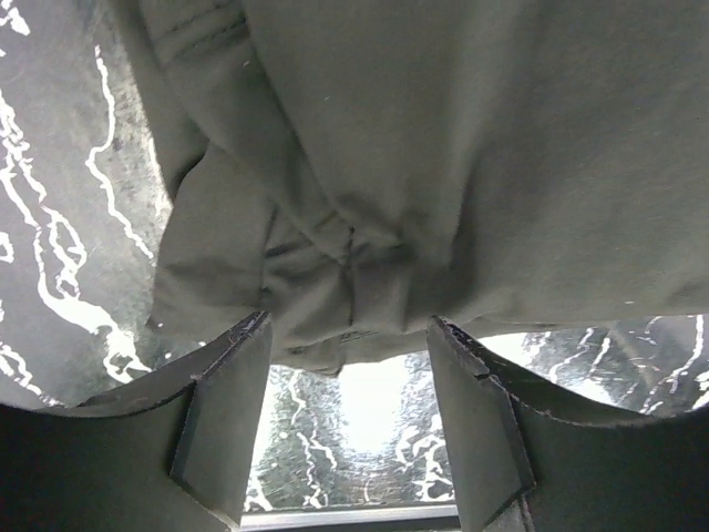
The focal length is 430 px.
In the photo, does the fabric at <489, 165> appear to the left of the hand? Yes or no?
No.
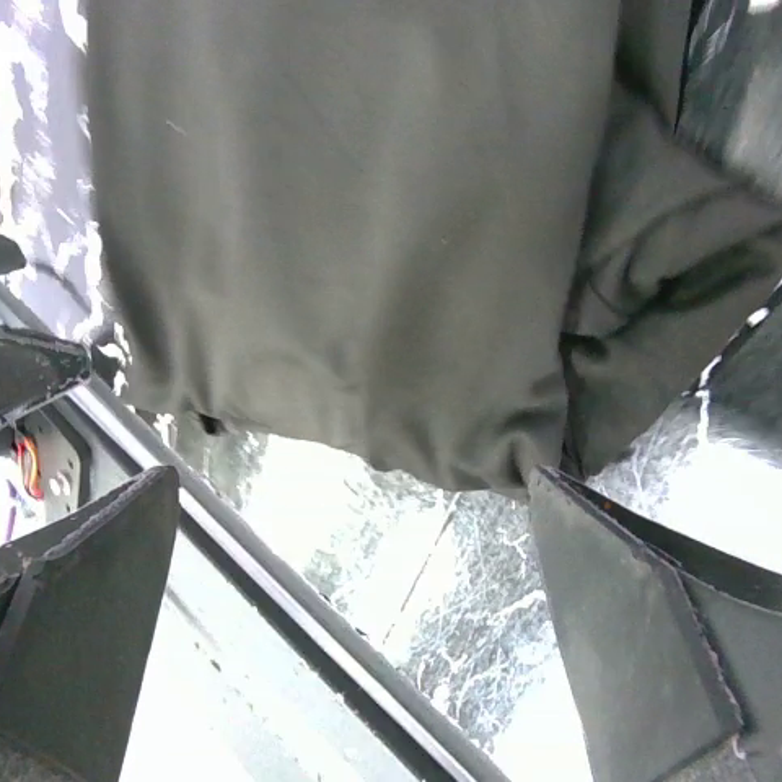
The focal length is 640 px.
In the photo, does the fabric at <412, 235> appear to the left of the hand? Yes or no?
No.
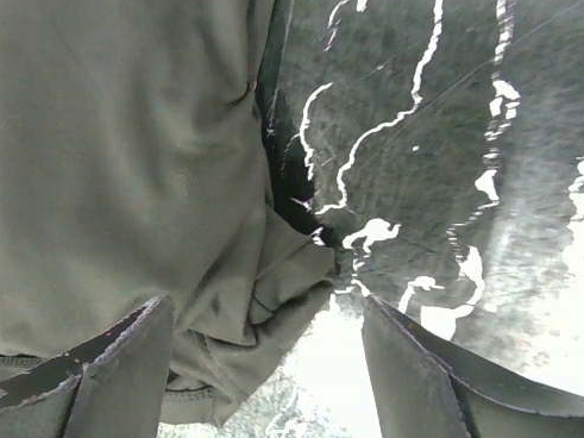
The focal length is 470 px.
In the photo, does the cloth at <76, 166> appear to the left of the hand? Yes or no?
Yes.
